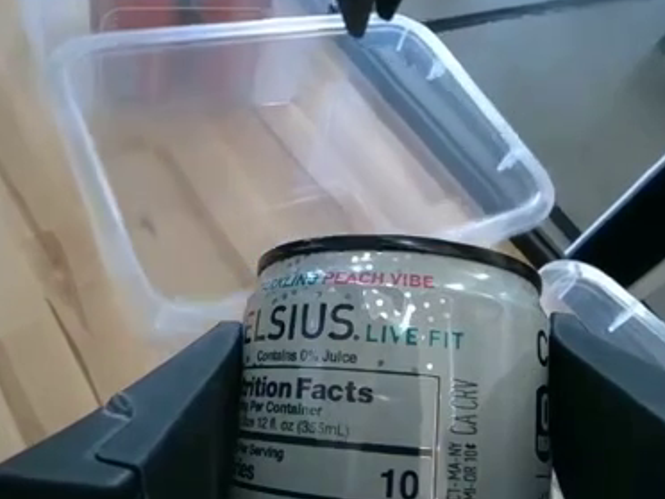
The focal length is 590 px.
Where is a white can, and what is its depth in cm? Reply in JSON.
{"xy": [392, 478], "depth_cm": 7.9}
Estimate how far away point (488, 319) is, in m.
0.086
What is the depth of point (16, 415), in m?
0.336
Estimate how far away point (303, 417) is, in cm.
8.3
